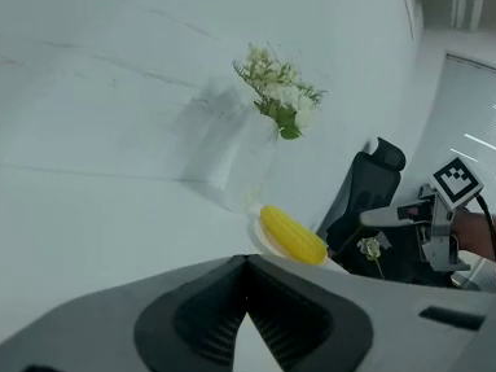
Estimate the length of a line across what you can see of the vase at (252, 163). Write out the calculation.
True size ~ 7.5 cm
Endpoints: (232, 157), (268, 168)
Size in pixels = sqrt((268 - 232)**2 + (168 - 157)**2) = 38 px
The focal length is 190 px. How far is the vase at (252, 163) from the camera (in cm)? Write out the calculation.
Distance = focal length * true size / size in pixels = 190 * 7.5 / 38 = 37.5 cm
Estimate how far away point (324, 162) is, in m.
0.888
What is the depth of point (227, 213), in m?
0.389
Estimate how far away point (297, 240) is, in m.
0.313
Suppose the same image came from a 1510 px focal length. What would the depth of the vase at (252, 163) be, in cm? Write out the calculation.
Distance = focal length * true size / size in pixels = 1510 * 7.5 / 38 = 298.0 cm
